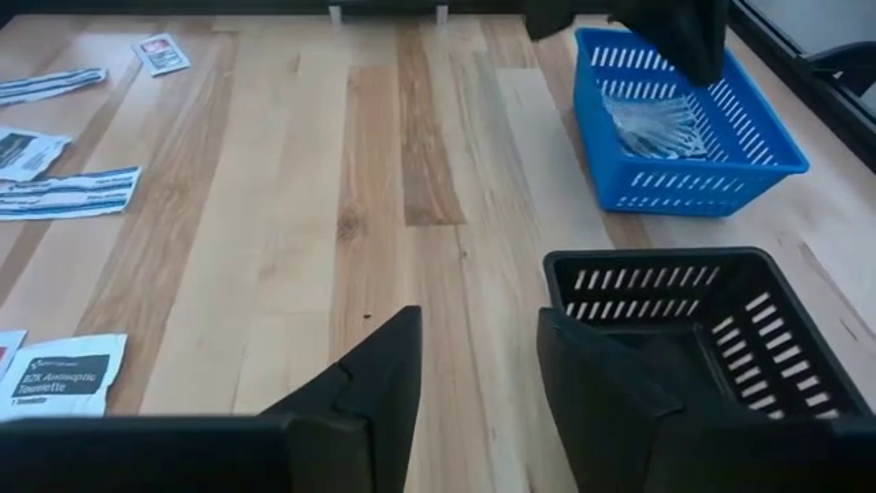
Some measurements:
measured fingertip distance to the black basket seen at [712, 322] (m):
0.189
